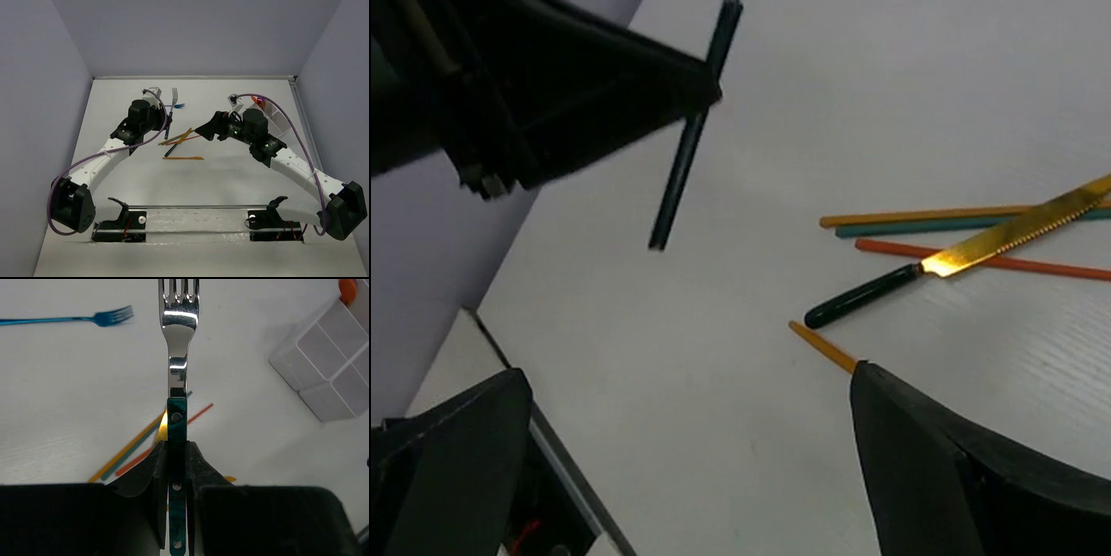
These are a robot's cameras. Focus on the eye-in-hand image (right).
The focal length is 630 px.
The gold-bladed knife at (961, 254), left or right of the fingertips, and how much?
right by 15cm

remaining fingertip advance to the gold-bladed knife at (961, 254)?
17cm

